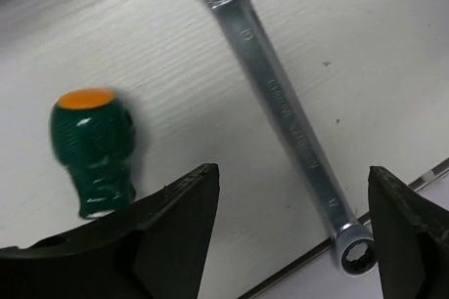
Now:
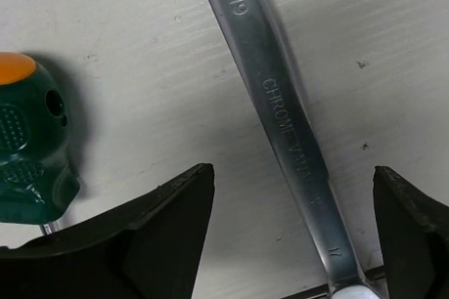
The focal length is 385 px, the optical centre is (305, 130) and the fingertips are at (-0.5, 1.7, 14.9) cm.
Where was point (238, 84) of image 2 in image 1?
[246, 90]
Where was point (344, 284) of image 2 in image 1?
[343, 228]
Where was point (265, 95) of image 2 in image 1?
[269, 91]
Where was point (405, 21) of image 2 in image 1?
[348, 31]
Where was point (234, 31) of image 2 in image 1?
[243, 52]
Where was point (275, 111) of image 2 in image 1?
[278, 102]
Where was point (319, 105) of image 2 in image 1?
[303, 95]
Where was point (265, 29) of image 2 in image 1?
[265, 48]
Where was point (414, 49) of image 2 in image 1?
[358, 48]
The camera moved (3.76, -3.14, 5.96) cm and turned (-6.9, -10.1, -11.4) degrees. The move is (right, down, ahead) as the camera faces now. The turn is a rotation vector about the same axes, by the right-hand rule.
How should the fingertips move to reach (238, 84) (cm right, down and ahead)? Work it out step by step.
In image 1: (246, 90)
Lens distortion: small
With the camera's turn undone = (246, 90) rotated by (6.9, 10.1, 11.4) degrees = (327, 39)
Parallax in x = 327 − 238 = 89 px
Pixels from centre = 327 − 305 = 22 px
Depth = (focal length × move right − pixels from centre × move ahead) ÷ parallax = (385 × 3.76 − 22 × 5.96) ÷ 89 = (1447.6 − 131.12) ÷ 89 = 1316.48 ÷ 89 = 14.8 cm
Right of the camera = (x − centre x) × depth ÷ focal length = (238 − 305) × 14.8 ÷ 385 = -2.6 cm
Down from the camera = (y − centre y) × depth ÷ focal length = (84 − 130) × 14.8 ÷ 385 = -1.8 cm
Offset = (right, down, depth) − fingertips = (-2.6, -1.8, 14.8) − (-0.5, 1.7, 14.9) = (-2.1, -3.5, -0.1) cm
Between the fingers? no
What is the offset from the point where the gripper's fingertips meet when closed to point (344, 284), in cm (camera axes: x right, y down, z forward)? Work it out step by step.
In image 1: (343, 228)
Lens distortion: small
With the camera's turn undone = (343, 228) rotated by (6.9, 10.1, 11.4) degrees = (395, 194)
Parallax in y = 194 − 284 = -90 px
Pixels from centre = 194 − 130 = 64 px
Depth = (focal length × move down − pixels from centre × move ahead) ÷ parallax = (385 × (-3.14) − 64 × 5.96) ÷ (-90) = (-1208.9 − 381.44) ÷ (-90) = -1590.34 ÷ (-90) = 17.7 cm
Right of the camera = (x − centre x) × depth ÷ focal length = (344 − 305) × 17.7 ÷ 385 = 1.8 cm
Down from the camera = (y − centre y) × depth ÷ focal length = (284 − 130) × 17.7 ÷ 385 = 7.1 cm
Offset = (right, down, depth) − fingertips = (1.8, 7.1, 17.7) − (-0.5, 1.7, 14.9) = (2.3, 5.4, 2.8) cm
Between the fingers? no
